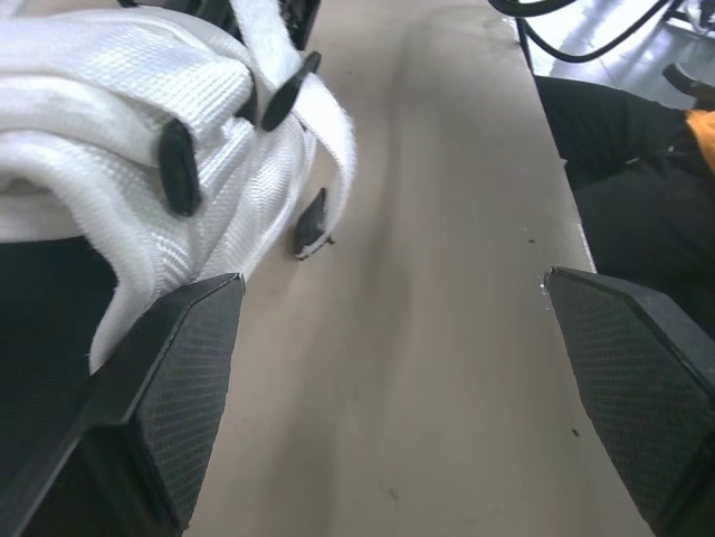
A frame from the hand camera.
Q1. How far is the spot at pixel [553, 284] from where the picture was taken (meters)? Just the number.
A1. 0.101

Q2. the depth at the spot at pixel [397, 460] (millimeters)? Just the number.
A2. 108

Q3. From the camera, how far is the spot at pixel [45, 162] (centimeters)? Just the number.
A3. 6.3

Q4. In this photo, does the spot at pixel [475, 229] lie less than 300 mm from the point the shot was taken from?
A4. yes

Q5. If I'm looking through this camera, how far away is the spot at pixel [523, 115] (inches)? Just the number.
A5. 9.0

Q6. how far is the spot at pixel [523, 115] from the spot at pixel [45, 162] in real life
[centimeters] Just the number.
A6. 22.0

